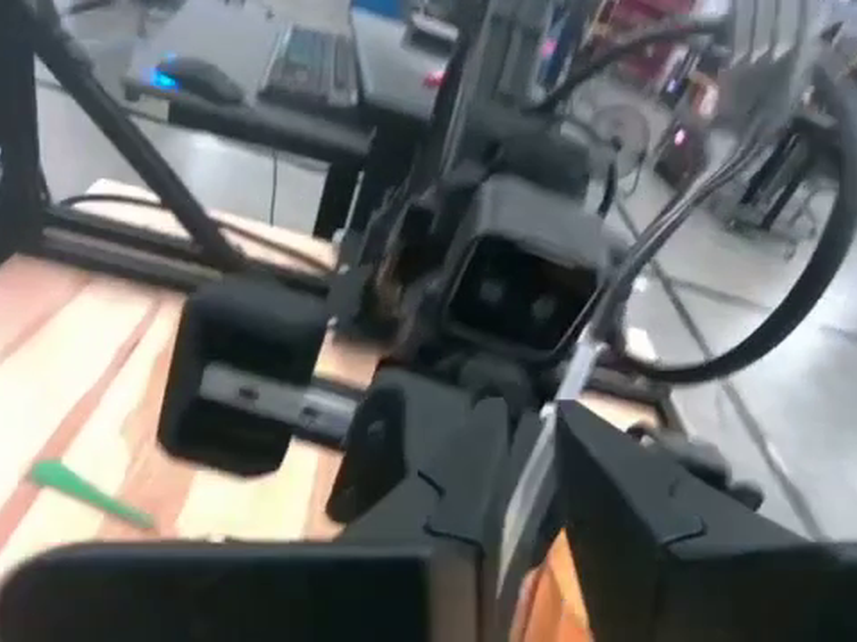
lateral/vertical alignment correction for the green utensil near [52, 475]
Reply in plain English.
Relative to where the gripper currently aims, the green utensil near [52, 475] lies 317 millimeters to the left and 193 millimeters down.

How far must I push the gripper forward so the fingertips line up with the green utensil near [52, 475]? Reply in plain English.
Along the gripper's pointing direction, the green utensil near [52, 475] lies ahead of the fingertips by 253 millimeters.

